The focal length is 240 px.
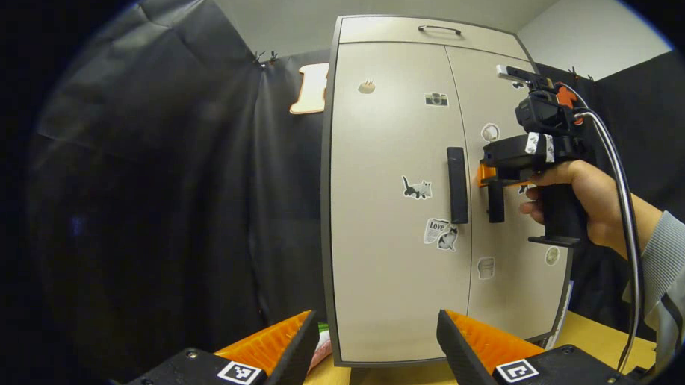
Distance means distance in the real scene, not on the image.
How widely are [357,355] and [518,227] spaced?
0.433m

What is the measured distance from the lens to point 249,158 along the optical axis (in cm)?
91.1

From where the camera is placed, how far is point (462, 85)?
0.405 m

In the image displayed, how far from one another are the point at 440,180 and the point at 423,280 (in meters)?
0.205

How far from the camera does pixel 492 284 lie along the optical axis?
35.4cm

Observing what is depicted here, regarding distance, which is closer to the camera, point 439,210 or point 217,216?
point 439,210

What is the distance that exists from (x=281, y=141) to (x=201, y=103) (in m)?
0.382

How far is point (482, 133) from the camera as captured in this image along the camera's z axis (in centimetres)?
38.6

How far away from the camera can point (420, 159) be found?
0.395 meters

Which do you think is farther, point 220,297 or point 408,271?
point 220,297

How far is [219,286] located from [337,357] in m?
0.467

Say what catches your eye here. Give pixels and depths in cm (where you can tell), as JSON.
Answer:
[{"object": "small sticker", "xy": [437, 228], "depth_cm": 37.9}, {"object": "square black-and-white coded marker", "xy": [238, 371]}, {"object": "cat sticker", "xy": [416, 189], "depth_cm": 39.0}, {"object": "shoe cabinet", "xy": [420, 30], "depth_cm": 44.4}]

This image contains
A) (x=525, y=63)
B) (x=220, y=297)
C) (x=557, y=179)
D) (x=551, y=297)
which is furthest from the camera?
(x=220, y=297)

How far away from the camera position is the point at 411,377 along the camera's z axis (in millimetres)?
405

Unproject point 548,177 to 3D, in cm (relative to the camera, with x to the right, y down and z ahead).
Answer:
(22.0, -2.5, 18.8)

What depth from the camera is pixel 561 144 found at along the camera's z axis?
166mm

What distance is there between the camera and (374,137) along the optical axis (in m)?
0.410

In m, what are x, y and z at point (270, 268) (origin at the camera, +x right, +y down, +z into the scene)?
(-0.289, 0.325, 0.856)
